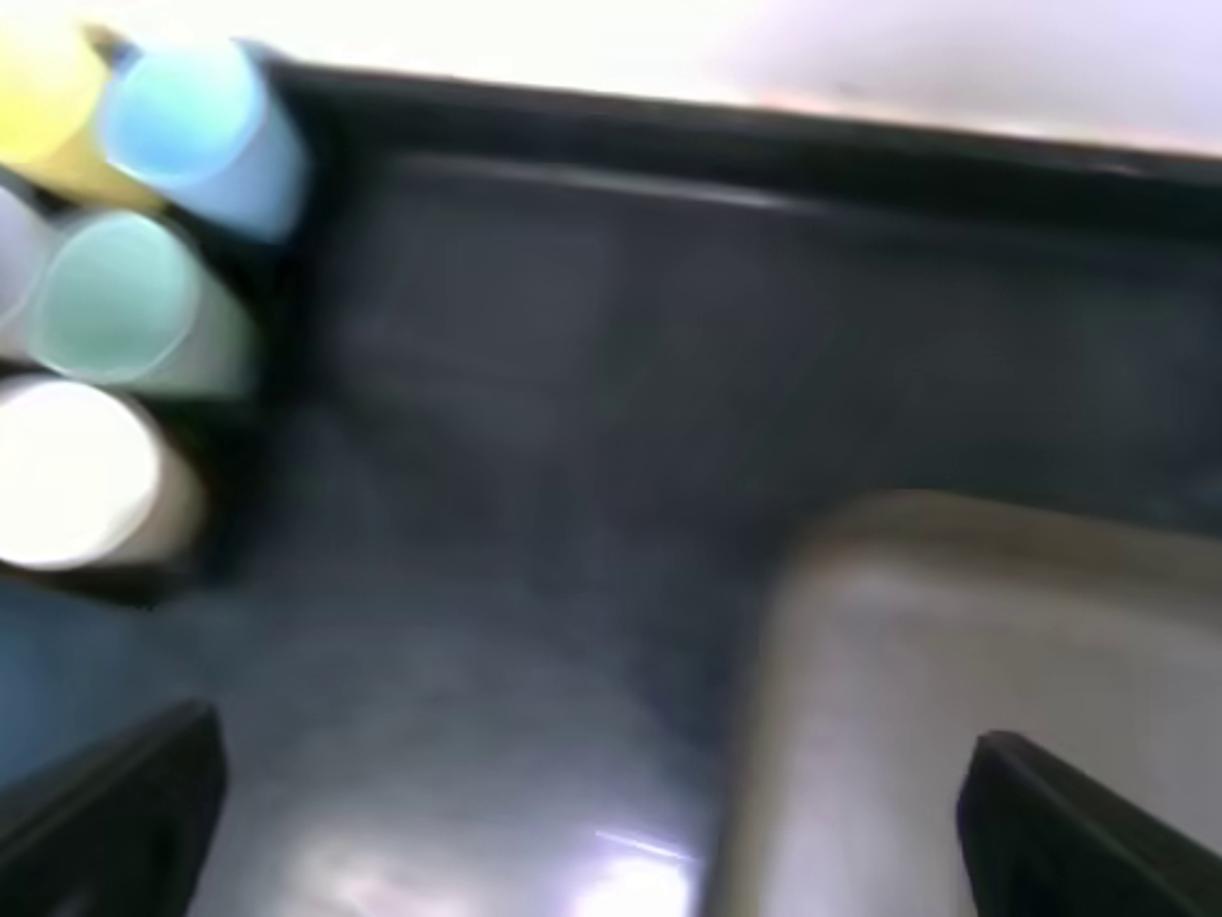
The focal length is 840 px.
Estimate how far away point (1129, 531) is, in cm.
35.1
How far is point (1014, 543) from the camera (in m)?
0.357
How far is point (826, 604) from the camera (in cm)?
36.2
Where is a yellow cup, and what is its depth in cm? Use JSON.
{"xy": [26, 85], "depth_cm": 37.6}
